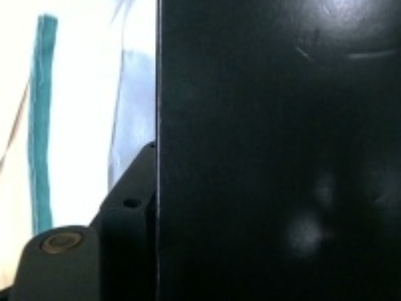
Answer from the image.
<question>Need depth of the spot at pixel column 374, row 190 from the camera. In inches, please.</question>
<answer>roughly 2.7 inches</answer>
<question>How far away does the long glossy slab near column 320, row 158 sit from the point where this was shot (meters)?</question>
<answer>roughly 0.069 meters</answer>
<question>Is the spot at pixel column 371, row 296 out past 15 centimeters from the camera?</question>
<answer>no</answer>
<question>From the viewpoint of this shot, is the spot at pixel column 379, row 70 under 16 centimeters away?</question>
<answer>yes</answer>
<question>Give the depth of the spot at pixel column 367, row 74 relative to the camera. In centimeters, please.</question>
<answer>roughly 6.7 centimeters</answer>
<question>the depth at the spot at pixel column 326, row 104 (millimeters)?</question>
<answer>roughly 68 millimeters</answer>
